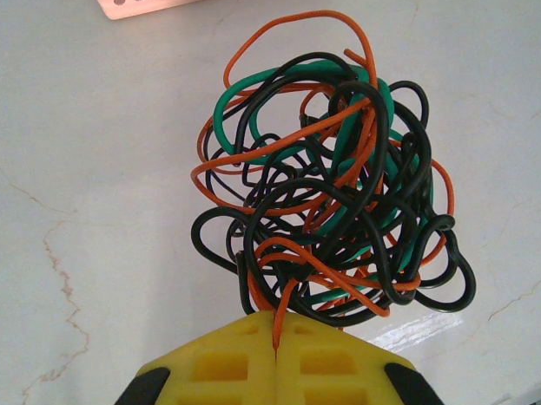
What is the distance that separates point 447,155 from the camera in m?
0.297

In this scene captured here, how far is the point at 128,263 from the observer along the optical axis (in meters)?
0.252

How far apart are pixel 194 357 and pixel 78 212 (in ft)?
0.739

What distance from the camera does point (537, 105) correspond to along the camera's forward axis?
1.040ft

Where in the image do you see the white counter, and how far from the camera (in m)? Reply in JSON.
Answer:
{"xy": [98, 168], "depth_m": 0.258}

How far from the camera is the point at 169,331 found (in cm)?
24.9

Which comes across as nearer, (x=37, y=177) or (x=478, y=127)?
(x=37, y=177)

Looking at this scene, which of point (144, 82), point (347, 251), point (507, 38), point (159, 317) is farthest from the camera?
point (507, 38)

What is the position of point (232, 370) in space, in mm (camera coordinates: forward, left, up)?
(72, 8, -36)

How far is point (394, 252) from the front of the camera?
10.0cm

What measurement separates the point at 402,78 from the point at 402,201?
247 millimetres

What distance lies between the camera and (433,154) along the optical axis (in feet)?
0.972

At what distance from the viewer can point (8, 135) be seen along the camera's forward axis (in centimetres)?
25.4

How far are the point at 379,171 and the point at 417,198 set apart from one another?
0.023 m

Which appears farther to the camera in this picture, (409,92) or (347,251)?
(409,92)

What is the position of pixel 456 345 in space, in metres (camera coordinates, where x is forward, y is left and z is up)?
(0.274, -0.151, -0.117)

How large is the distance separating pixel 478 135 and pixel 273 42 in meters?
0.201

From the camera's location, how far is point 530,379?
0.913 feet
